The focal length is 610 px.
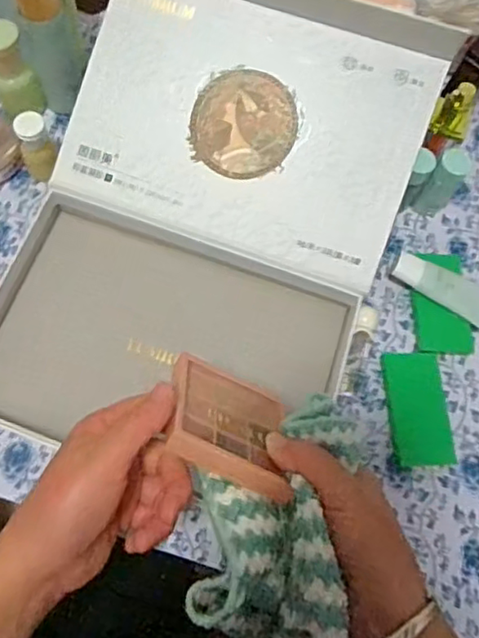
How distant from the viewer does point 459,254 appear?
576mm

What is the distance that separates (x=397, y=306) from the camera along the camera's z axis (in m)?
0.555

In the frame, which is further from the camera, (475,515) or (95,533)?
(475,515)

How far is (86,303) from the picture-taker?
53.7 centimetres

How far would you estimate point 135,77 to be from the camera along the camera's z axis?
0.488 metres

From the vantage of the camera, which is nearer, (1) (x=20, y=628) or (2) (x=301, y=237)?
(1) (x=20, y=628)

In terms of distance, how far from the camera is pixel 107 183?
50.3 centimetres

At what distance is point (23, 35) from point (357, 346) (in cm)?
38.8

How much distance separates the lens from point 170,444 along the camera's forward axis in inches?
13.65

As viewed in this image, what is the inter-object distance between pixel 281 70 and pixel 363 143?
9.0 centimetres

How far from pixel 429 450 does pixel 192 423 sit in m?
0.255

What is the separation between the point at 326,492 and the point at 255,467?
4.0 centimetres

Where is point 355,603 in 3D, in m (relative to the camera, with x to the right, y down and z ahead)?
(0.054, 0.134, 0.316)

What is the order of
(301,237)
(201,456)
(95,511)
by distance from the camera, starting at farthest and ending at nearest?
(301,237)
(201,456)
(95,511)

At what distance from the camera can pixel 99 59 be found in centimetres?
48.7

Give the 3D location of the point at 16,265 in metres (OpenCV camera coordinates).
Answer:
(-0.187, -0.046, 0.496)

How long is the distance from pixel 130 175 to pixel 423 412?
313 millimetres

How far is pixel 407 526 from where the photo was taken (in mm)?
506

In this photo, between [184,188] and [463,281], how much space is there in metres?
0.255

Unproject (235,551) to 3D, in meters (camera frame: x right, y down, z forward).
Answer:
(-0.003, 0.109, 0.310)

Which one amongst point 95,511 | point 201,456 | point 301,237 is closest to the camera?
point 95,511

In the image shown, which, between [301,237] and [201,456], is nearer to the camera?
[201,456]

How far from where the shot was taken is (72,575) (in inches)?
12.42
